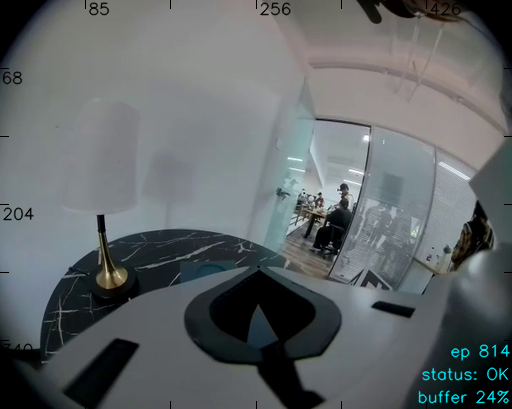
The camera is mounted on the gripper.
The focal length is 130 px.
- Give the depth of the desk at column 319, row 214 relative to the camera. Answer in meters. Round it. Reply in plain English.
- From where the picture was taken, the desk at column 319, row 214 is about 2.9 metres away.
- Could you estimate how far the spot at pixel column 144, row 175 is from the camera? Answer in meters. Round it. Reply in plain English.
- The spot at pixel column 144, row 175 appears at a camera distance of 0.4 metres.
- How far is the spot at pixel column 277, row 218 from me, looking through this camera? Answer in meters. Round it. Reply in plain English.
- The spot at pixel column 277, row 218 has a depth from the camera of 1.4 metres.
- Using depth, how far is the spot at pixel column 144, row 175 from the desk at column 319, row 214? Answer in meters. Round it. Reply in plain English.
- distance from the spot at pixel column 144, row 175 to the desk at column 319, row 214 is roughly 3.2 metres
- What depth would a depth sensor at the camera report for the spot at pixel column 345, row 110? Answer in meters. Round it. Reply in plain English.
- From where the picture was taken, the spot at pixel column 345, row 110 is about 1.4 metres away.
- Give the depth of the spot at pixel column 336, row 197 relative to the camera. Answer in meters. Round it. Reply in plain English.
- The distance from the camera to the spot at pixel column 336, row 197 is 2.7 metres.
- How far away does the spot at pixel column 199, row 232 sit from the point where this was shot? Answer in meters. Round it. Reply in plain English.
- The distance from the camera to the spot at pixel column 199, row 232 is 0.6 metres.
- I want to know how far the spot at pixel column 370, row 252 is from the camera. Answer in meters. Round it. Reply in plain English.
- The distance between the lens and the spot at pixel column 370, row 252 is 1.4 metres.
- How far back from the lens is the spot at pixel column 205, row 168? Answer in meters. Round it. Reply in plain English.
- The spot at pixel column 205, row 168 lies at roughly 0.6 metres from the camera.
